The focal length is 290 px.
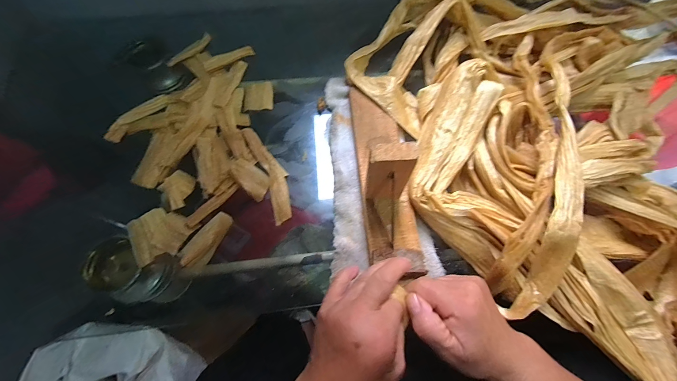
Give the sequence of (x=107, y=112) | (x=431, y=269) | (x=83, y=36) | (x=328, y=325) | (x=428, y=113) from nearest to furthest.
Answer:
(x=328, y=325), (x=431, y=269), (x=428, y=113), (x=83, y=36), (x=107, y=112)

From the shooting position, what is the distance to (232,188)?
1.191 feet

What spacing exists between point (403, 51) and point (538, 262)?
1.057ft

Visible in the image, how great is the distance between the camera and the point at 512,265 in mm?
301

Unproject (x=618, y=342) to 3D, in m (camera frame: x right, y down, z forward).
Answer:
(0.286, 0.155, 0.292)

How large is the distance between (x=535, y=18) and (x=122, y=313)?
0.761 metres

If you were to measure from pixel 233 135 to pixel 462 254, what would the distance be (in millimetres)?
331

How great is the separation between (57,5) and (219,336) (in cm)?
58.6

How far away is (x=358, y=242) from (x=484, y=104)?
0.755 ft

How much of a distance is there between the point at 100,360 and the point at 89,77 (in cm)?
45.2

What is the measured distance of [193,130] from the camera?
0.382 m

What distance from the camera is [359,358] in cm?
20.9

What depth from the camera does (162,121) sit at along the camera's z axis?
1.308 feet

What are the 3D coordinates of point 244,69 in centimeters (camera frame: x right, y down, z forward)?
(-14.6, -18.7, 44.2)

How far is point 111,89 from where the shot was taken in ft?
1.701

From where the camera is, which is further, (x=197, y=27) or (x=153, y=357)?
(x=197, y=27)

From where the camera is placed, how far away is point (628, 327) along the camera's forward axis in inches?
12.14

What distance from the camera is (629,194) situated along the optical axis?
0.345 metres

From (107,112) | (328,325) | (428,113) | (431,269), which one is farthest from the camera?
(107,112)

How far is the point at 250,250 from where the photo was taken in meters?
0.610

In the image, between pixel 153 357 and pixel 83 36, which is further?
pixel 83 36

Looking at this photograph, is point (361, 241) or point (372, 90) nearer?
point (361, 241)

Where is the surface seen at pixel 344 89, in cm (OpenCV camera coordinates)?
(0.9, -14.9, 42.1)
